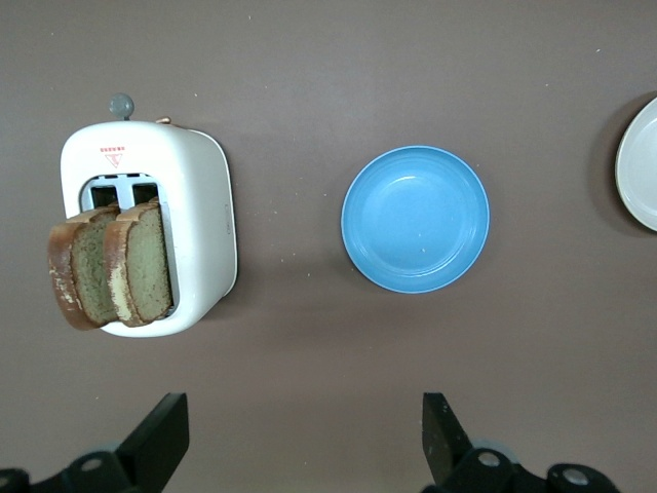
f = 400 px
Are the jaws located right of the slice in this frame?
yes
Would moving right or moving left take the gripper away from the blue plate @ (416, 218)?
left
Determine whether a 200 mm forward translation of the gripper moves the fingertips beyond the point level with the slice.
yes
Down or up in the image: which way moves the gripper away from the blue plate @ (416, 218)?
down
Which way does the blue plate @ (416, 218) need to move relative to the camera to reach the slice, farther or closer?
closer
